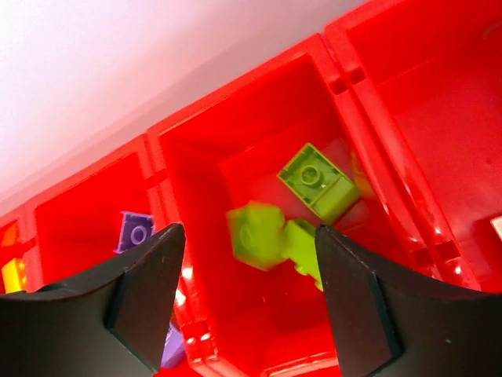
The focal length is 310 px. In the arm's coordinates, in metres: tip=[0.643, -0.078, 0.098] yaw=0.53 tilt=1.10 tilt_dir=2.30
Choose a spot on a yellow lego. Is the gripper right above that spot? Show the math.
Yellow lego: at (12, 271)
Going straight down, the gripper lands at: (272, 234)
Error right in the image ≈ -0.265 m
Error up in the image ≈ -0.028 m
Image right, in the arm's axes = (cos(yaw), sin(yaw)) = (cos(0.53), sin(0.53)) = (0.863, 0.506)
Image up, in the arm's axes = (-sin(yaw), cos(yaw)) = (-0.506, 0.863)
Move = error right * image right + error up * image up = -0.265 * (0.863, 0.506) + (-0.028) * (-0.506, 0.863) = (-0.215, -0.158) m
Goal = tip + move = (0.643, -0.078) + (-0.215, -0.158) = (0.428, -0.236) m
Length of the move = sqrt((-0.215)^2 + (-0.158)^2) = 0.267 m
Lined up (within 0.02 m)? 0.267 >= 0.02, so no
